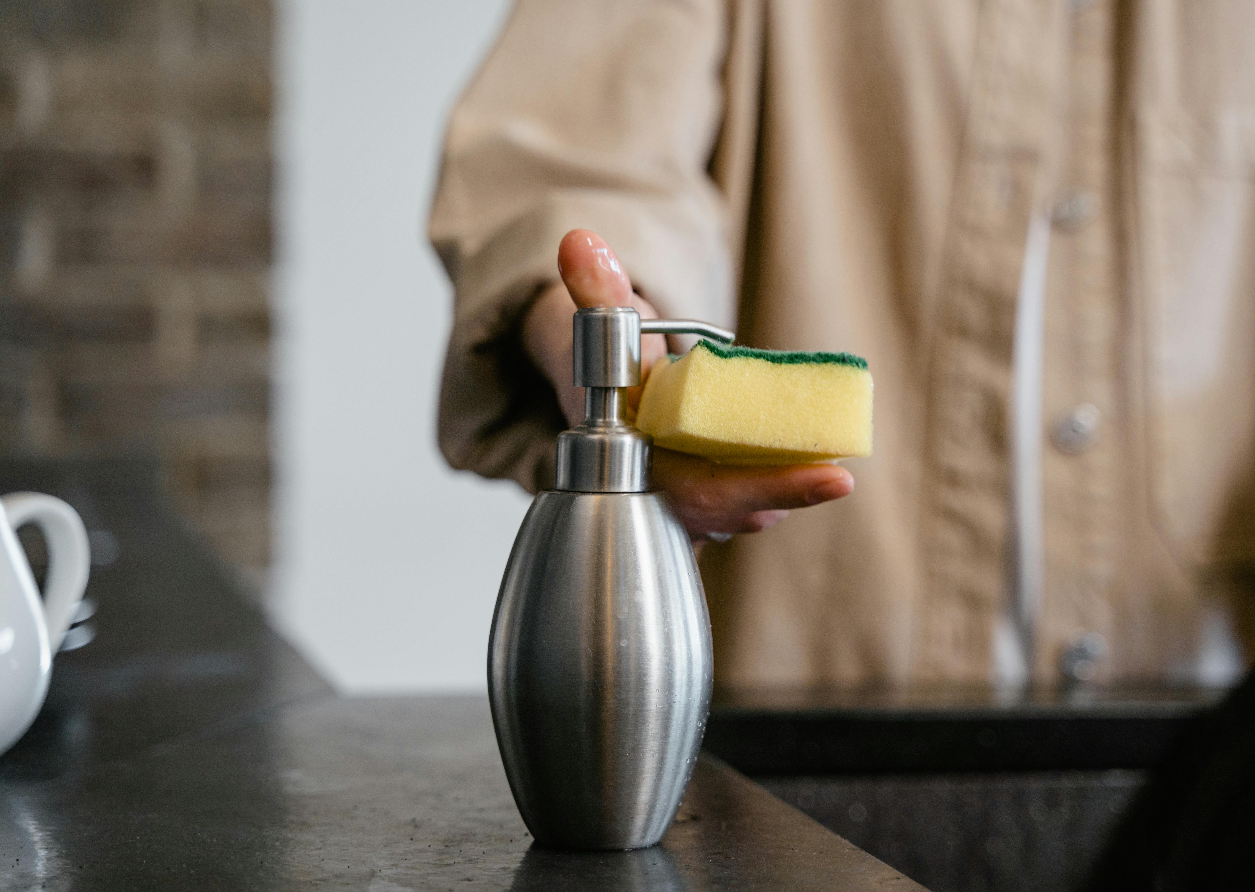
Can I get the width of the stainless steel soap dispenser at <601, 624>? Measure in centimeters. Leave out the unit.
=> 8.7
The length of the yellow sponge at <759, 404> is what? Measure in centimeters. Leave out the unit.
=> 9.2
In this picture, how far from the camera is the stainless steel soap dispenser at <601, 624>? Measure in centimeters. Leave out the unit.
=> 71.4
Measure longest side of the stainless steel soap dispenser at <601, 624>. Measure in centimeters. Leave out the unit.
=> 21.8
